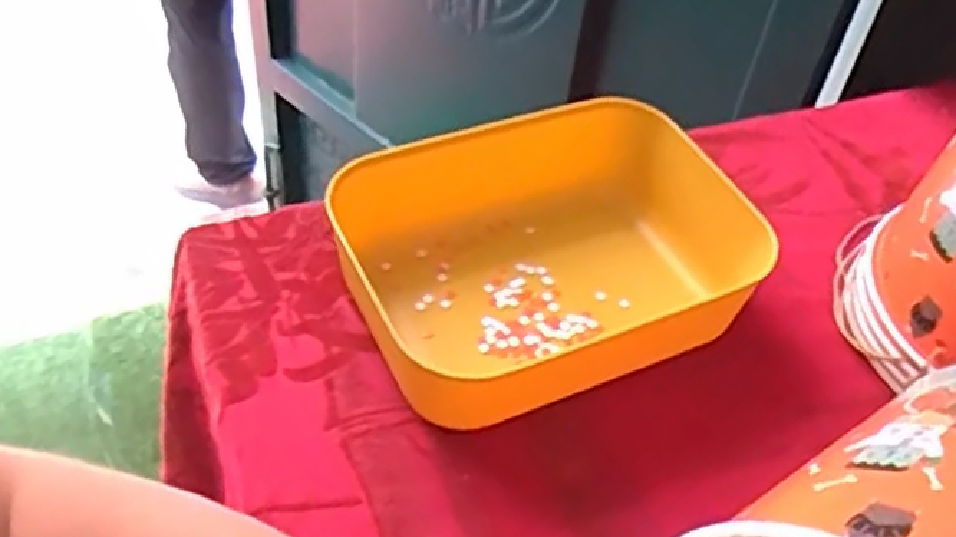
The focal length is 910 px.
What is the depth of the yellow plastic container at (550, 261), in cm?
44.4
